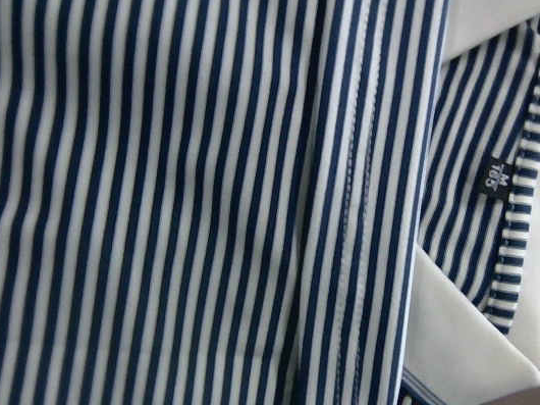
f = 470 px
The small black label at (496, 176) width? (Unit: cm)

~1.2 centimeters

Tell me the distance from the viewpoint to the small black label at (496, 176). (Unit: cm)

~17.5 centimeters

